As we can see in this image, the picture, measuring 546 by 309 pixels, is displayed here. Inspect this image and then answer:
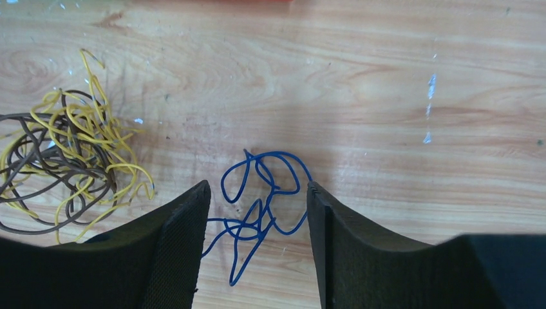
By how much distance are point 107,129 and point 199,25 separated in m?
0.089

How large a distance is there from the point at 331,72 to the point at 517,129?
4.66 inches

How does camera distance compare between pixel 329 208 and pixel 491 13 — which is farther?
pixel 491 13

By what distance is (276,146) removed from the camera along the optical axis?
0.181m

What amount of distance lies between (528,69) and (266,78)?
159 mm

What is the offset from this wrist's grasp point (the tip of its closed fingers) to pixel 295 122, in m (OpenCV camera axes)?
(0.022, -0.039, 0.030)

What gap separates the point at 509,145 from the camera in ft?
0.550

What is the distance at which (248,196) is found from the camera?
18.4cm

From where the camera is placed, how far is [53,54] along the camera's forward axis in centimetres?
19.3

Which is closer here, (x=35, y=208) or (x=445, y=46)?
(x=445, y=46)

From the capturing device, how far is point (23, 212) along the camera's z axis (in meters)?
0.198

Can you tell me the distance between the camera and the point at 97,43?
18.9cm

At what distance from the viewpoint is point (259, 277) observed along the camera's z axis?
18.5 cm

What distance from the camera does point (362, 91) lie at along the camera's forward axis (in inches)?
6.87

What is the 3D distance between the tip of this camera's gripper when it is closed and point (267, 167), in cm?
3.4

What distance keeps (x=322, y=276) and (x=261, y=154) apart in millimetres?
91

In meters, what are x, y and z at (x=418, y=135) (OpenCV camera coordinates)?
(0.092, -0.011, 0.172)

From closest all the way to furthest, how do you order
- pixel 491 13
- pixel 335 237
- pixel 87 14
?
pixel 335 237, pixel 491 13, pixel 87 14

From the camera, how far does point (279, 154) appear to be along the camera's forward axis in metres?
0.181

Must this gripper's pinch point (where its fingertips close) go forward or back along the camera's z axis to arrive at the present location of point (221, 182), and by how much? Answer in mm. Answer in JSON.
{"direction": "forward", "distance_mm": 35}

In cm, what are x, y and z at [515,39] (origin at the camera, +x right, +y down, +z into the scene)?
(14.8, -6.8, 16.5)

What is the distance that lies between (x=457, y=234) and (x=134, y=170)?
8.35 inches

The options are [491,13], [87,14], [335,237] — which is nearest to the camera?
[335,237]

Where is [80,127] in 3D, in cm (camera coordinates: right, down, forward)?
(-10.0, -1.3, 14.4)

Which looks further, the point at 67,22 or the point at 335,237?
the point at 67,22

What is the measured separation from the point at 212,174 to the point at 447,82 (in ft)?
0.525

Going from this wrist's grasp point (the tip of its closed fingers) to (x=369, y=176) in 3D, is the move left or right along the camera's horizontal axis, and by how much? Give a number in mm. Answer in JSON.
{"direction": "right", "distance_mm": 69}
